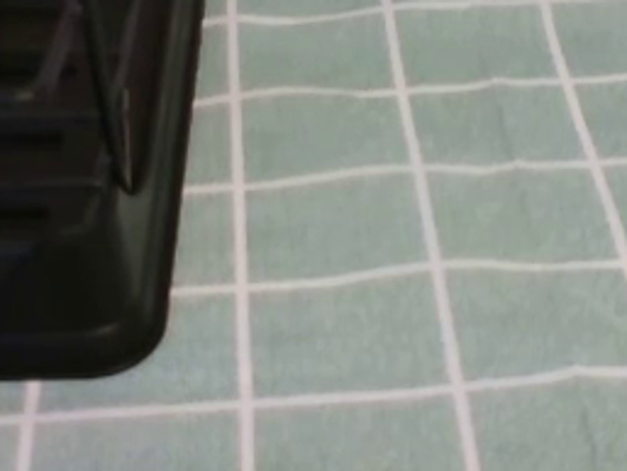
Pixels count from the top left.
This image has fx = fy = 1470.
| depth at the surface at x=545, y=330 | 370 millimetres |
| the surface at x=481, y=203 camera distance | 404 millimetres |
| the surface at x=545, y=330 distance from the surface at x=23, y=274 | 129 millimetres |
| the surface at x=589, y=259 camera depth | 388 millimetres |
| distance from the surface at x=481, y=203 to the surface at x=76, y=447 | 131 millimetres |
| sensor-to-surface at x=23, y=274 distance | 350 millimetres |
